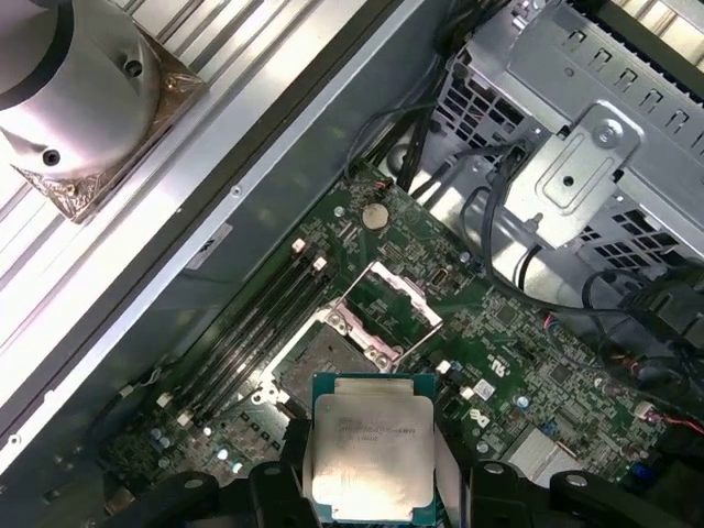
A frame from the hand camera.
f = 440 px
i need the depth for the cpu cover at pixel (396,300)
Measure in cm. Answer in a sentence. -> The camera is separated from the cpu cover at pixel (396,300) by 32.8 cm.
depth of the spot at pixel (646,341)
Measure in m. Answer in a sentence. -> Looking through the camera, the spot at pixel (646,341) is about 0.312 m away.
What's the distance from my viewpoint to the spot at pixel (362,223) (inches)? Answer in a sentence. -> The distance from the camera to the spot at pixel (362,223) is 13.1 in.
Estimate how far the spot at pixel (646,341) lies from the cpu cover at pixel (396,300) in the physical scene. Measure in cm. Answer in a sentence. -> In the real scene, the cpu cover at pixel (396,300) and the spot at pixel (646,341) are separated by 18.2 cm, point to point.
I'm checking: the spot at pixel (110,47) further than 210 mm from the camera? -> yes
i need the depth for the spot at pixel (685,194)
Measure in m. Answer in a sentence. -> Looking through the camera, the spot at pixel (685,194) is about 0.249 m away.
